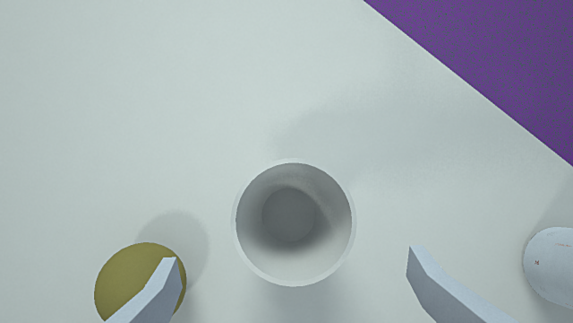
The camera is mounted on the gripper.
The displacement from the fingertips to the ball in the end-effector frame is 11 cm to the left, 6 cm down and 6 cm forward.
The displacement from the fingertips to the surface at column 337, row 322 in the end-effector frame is 4 cm to the right, 13 cm down and 9 cm forward.
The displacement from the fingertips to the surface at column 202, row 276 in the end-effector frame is 7 cm to the left, 10 cm down and 11 cm forward.
